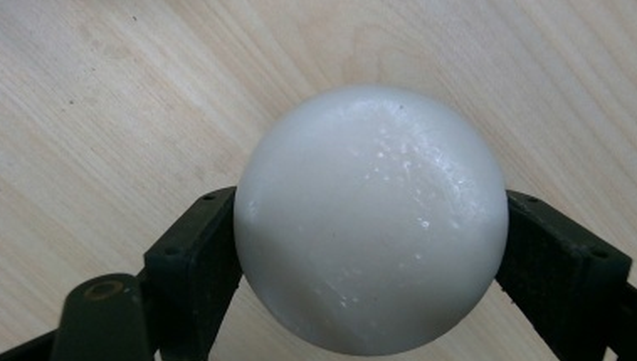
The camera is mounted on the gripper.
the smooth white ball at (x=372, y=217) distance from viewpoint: 7.1 cm.
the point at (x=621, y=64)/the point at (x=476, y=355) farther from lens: The point at (x=476, y=355).
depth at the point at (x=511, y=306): 16.6 cm.
